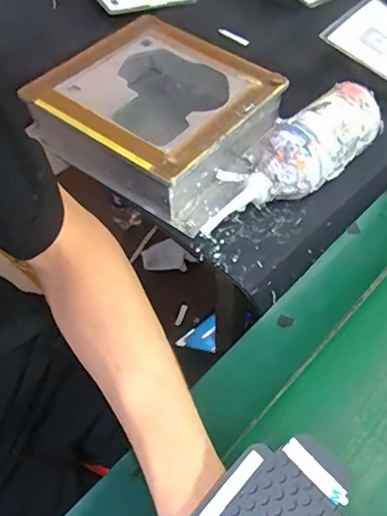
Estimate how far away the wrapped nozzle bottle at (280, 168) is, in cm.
47.5
